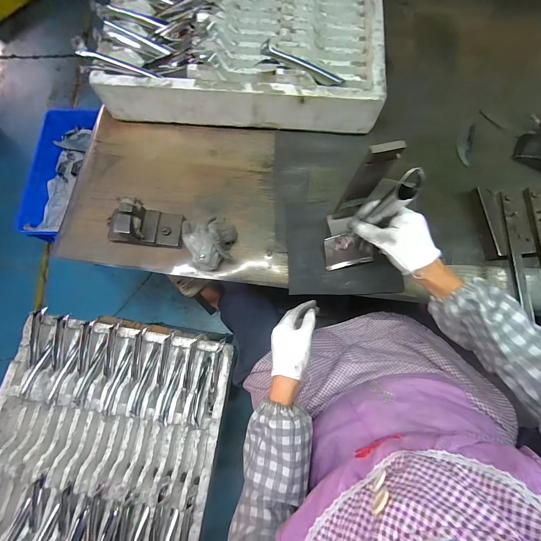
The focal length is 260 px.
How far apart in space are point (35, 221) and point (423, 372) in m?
1.329

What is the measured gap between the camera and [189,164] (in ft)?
1.825

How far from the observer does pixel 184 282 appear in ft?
2.924

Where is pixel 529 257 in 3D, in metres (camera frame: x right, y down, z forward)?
(0.483, -0.024, 0.490)

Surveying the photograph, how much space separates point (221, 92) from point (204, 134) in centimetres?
10.7

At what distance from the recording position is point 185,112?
0.530 metres

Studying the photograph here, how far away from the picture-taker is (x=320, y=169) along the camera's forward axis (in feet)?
1.752

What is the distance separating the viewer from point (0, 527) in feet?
1.973

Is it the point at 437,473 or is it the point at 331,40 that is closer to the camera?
the point at 437,473

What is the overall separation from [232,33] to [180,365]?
774 mm

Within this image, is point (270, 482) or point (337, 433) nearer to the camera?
point (270, 482)

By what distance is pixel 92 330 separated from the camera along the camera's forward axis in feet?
2.256

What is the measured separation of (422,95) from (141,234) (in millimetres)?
691

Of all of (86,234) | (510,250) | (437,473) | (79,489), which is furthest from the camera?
(79,489)

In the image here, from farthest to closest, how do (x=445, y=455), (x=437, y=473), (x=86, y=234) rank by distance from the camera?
1. (x=86, y=234)
2. (x=445, y=455)
3. (x=437, y=473)

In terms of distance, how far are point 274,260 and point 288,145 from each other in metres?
0.254

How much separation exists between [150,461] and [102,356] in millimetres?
286

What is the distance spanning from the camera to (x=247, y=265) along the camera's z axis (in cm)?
49.5

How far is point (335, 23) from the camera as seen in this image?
1.823 feet

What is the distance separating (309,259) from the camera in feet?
1.607

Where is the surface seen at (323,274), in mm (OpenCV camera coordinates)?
(97, 6, 483)

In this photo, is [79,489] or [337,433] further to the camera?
[79,489]

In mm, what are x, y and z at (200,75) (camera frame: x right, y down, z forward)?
(-131, -367, 495)
